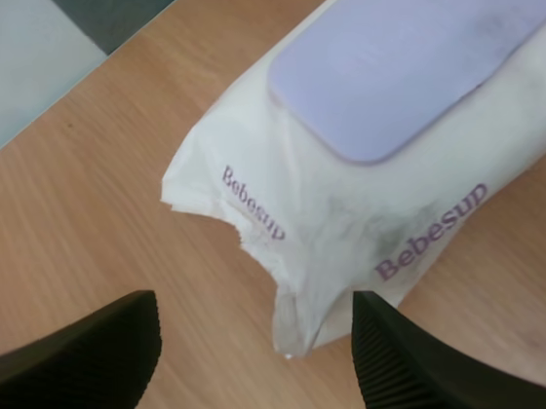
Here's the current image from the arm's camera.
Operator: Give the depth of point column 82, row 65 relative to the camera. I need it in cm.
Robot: 29.7
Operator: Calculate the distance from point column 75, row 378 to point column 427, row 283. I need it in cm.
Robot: 15.6
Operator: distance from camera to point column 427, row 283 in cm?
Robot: 18.4
